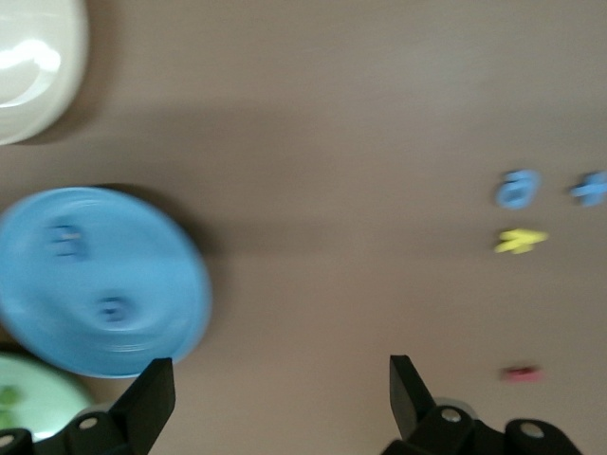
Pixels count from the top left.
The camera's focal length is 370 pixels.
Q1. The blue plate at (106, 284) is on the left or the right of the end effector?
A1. left

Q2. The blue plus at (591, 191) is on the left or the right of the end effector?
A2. right

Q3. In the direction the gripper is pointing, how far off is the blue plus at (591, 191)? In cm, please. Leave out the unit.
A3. 17.2

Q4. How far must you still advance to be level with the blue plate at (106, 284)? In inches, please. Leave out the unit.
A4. 7.6

